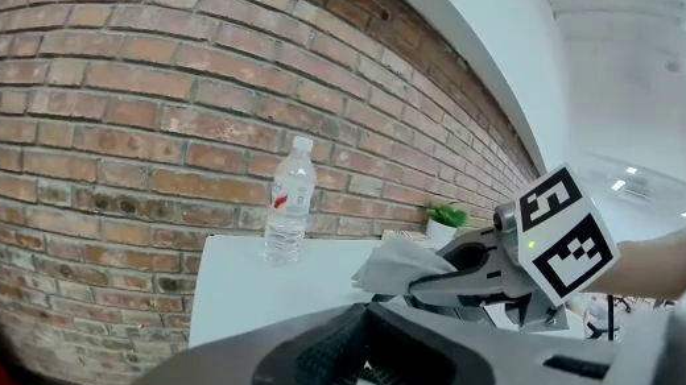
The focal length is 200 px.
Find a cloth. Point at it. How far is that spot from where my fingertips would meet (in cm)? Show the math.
Where the fingertips would meet: at (375, 298), depth ≈ 11.0 cm
Cloth: at (400, 261), depth ≈ 20.8 cm
Forward = object depth - fingertip depth = 20.8 - 11.0 = 9.8 cm
Right of the fingertips ≈ 3.3 cm
Down from the fingertips ≈ 0.5 cm
Total distance = √(forward² + right² + down²) = √(9.8² + 3.3² + 0.5²) = 10.4 cm
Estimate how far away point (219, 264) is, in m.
0.283
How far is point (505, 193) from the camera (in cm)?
119.9
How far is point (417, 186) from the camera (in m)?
0.661
